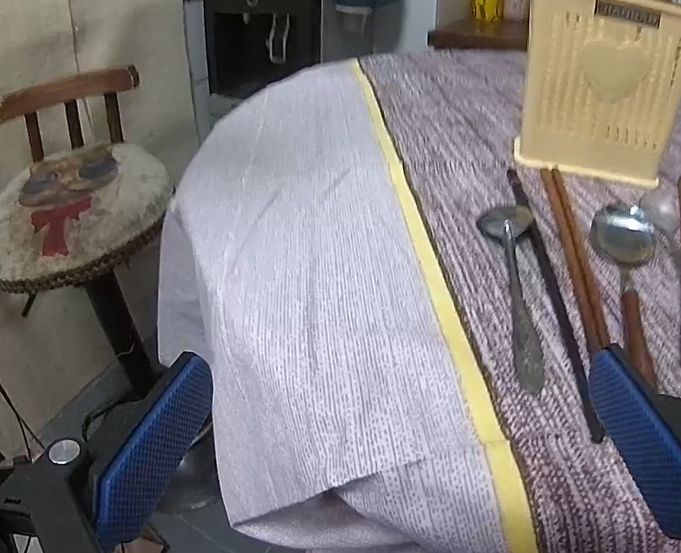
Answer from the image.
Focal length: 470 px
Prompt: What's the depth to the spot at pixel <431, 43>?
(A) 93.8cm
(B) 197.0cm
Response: A

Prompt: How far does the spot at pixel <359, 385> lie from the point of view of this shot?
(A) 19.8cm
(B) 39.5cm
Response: A

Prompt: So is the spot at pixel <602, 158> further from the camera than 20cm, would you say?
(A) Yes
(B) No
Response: A

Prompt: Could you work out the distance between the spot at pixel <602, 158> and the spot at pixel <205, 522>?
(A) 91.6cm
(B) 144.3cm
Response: A

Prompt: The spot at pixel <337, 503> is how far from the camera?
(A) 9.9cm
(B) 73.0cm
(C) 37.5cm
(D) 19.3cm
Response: D

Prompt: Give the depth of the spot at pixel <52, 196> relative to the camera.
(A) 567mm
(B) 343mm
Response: A

